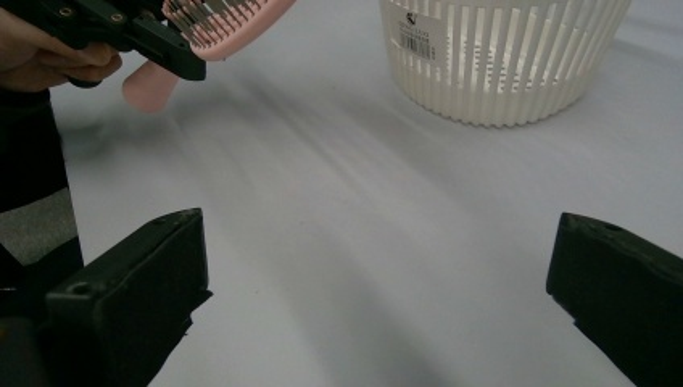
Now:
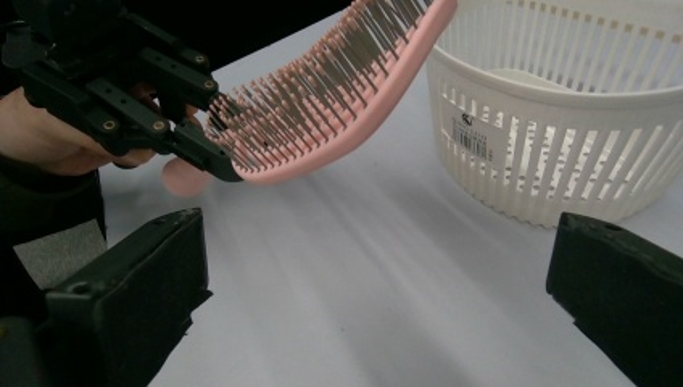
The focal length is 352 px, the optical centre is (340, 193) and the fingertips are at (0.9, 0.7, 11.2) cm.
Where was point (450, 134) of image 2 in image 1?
[398, 42]
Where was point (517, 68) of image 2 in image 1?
out of view
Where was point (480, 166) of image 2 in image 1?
[425, 68]
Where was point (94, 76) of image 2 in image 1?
out of view
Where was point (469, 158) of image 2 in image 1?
[416, 63]
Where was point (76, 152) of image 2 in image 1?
[31, 59]
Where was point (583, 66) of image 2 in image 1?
out of view
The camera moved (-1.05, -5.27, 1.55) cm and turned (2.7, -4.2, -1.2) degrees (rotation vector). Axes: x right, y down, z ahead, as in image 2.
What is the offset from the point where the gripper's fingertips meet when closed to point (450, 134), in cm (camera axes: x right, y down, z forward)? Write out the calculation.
Match in image 1: (398, 42)
Lens distortion: small
Without the rotation = (398, 42) rotated by (-2.7, 4.2, 1.2) degrees = (427, 61)
Shift in y = 61 − 134 = -73 px
Pixels from centre = 61 − 193 = -132 px
Depth = (focal length × move down − pixels from centre × move ahead) ÷ shift = (352 × (-5.27) − (-132) × 1.55) ÷ (-73) = (-1855.04 − (-204.6)) ÷ (-73) = -1650.44 ÷ (-73) = 22.6 cm
Right of the camera = (x − centre x) × depth ÷ focal length = (450 − 340) × 22.6 ÷ 352 = 7.1 cm
Down from the camera = (y − centre y) × depth ÷ focal length = (134 − 193) × 22.6 ÷ 352 = -3.8 cm
Offset = (right, down, depth) − fingertips = (7.1, -3.8, 22.6) − (0.9, 0.7, 11.2) = (6.2, -4.5, 11.4) cm
Would the fingertips close on that exact spot? no
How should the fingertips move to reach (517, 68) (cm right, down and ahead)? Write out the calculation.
Match in image 1: out of view, so can't triangulate
Depth by eye ≈ 27.5 cm
Right of the camera ≈ 14.0 cm
Down from the camera ≈ -9.9 cm
Offset = (right, down, depth) − fingertips = (14.0, -9.9, 27.5) − (0.9, 0.7, 11.2) = (13.1, -10.6, 16.3) cm
Would the fingertips close on that exact spot? no
